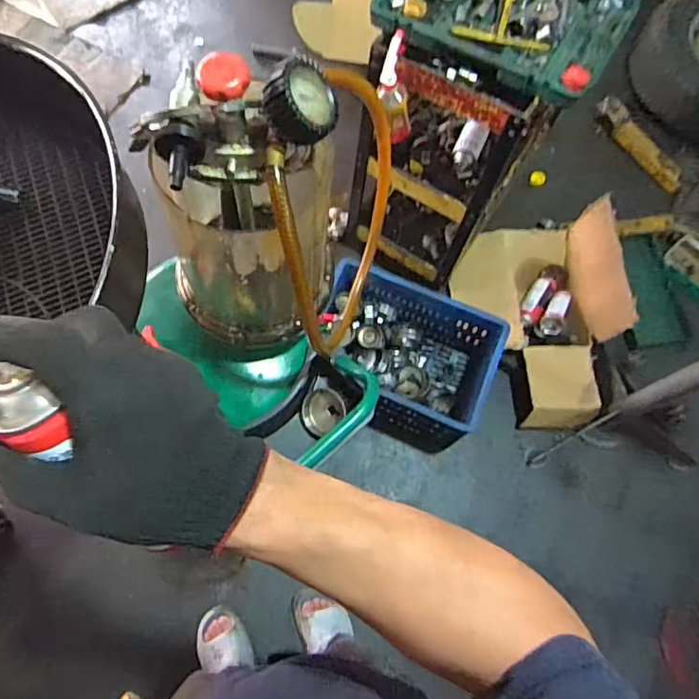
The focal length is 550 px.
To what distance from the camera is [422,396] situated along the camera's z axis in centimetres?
161.2

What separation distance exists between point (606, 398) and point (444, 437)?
538mm

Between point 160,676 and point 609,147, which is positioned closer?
point 160,676

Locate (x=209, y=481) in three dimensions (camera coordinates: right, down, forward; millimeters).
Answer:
(-74, 69, 280)

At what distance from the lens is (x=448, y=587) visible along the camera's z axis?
0.323 m

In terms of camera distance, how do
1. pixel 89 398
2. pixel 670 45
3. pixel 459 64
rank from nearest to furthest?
pixel 89 398
pixel 459 64
pixel 670 45

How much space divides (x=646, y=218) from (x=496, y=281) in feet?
2.156

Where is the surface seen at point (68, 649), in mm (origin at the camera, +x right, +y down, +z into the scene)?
(-757, 809, 1391)

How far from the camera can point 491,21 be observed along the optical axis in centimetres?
115.8

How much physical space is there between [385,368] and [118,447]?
133.1 centimetres

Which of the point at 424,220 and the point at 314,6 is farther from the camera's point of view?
the point at 314,6

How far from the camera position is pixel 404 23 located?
1157mm

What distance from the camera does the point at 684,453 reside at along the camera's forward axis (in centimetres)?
174.3

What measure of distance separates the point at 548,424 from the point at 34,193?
1.539 m

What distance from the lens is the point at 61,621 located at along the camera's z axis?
141.6 centimetres

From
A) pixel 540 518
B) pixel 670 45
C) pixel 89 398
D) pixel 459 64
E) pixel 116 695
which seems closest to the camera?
pixel 89 398

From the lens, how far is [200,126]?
0.535m

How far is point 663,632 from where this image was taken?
1.616 m

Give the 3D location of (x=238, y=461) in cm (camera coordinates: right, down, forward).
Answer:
(-6.1, 6.1, 29.2)

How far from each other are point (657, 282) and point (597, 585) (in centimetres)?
106.0

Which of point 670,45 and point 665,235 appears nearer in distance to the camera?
point 665,235

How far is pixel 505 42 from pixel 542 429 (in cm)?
105.0

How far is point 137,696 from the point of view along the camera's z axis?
133.4cm
